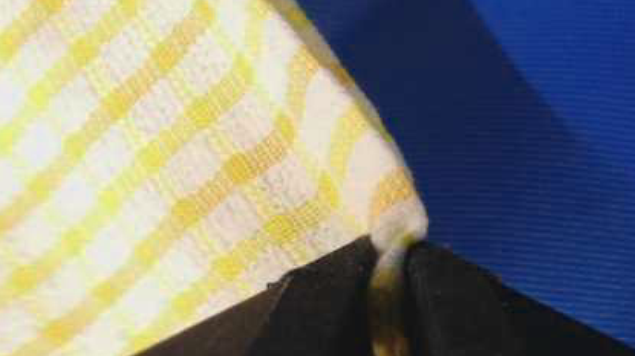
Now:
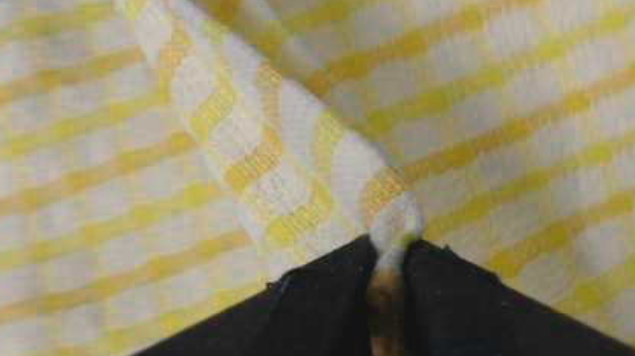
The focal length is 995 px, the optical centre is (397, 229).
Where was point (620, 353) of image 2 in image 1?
on the gripper
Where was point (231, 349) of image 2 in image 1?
on the gripper
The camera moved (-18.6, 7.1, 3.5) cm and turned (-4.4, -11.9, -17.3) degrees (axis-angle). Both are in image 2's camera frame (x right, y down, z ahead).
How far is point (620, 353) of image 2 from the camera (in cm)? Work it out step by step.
In image 1: it moves with the camera, so can't triangulate
Depth: about 9.4 cm
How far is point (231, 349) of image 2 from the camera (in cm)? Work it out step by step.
In image 1: it moves with the camera, so can't triangulate
Depth: about 9.7 cm
